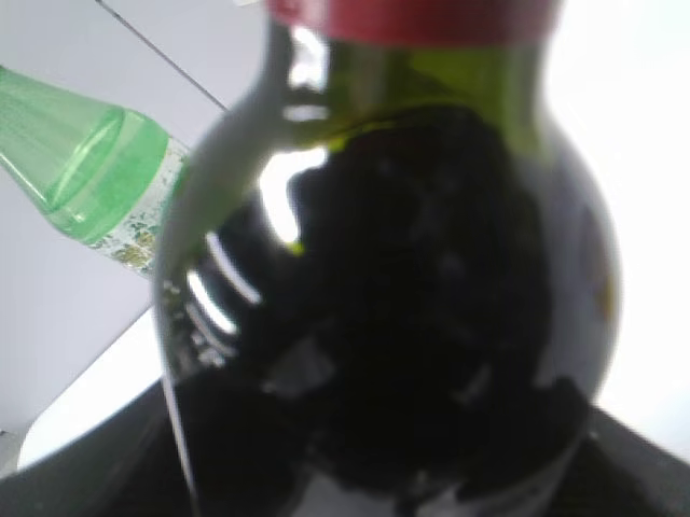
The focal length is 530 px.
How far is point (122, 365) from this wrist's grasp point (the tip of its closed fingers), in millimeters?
421

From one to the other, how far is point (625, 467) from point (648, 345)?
0.156 metres

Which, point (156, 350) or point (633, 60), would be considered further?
point (156, 350)

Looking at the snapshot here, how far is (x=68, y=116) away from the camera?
0.214 m

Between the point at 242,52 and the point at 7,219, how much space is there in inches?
9.15

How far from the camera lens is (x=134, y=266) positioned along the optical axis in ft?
0.816

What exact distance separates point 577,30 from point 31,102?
0.978ft

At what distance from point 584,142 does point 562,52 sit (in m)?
0.080

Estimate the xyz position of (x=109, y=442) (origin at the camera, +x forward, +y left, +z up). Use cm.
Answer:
(7.9, 3.5, -2.9)

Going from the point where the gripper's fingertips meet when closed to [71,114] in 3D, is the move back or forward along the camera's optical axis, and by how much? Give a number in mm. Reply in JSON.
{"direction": "forward", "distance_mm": 95}

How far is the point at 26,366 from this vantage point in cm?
51.2

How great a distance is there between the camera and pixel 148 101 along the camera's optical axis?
418 millimetres

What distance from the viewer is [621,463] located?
73mm

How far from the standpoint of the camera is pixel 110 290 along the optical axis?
49.6 centimetres

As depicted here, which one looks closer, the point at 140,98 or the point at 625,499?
the point at 625,499

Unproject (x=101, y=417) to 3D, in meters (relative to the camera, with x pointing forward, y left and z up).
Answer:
(0.454, 0.210, -0.148)

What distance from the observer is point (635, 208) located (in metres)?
0.240

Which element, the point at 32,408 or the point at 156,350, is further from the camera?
the point at 32,408

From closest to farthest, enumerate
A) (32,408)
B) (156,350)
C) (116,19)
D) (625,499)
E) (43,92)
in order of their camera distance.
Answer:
(625,499), (43,92), (116,19), (156,350), (32,408)

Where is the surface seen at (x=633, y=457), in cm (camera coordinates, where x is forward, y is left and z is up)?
(7.4, -4.0, -3.0)

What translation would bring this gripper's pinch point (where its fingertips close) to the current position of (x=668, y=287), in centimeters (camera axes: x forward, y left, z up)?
(9.3, -12.6, 1.5)

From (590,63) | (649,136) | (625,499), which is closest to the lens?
(625,499)

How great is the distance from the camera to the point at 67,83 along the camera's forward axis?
15.44 inches

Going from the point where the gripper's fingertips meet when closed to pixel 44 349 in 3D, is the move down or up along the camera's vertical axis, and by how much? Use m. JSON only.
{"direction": "down", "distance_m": 0.069}

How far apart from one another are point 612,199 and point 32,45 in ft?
1.259

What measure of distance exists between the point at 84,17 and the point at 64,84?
51 mm

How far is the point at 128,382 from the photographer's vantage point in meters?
0.454
